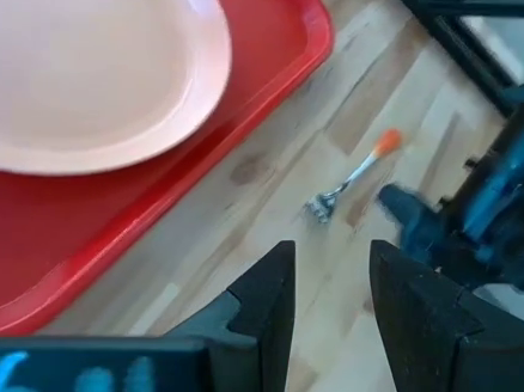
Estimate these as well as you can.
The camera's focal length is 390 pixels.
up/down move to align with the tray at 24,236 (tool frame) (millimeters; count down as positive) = 49
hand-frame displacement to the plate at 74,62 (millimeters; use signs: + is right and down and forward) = (-178, -49, 201)
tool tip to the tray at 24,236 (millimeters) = 218
